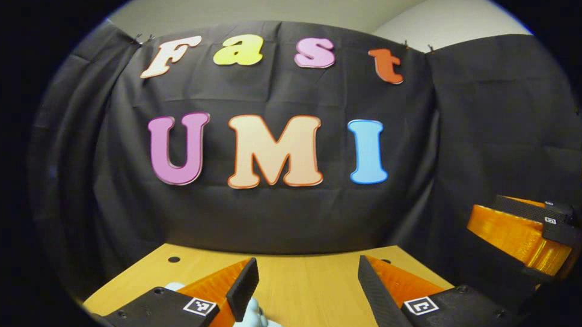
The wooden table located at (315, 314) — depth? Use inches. Looks like 13.5 inches.
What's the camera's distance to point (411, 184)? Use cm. Estimated at 73.8 centimetres.
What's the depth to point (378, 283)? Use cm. Close to 8.4 centimetres.
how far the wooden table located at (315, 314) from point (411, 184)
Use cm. Best guess: 70.9 centimetres.
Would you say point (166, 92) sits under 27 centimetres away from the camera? No.
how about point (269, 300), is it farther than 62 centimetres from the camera No.
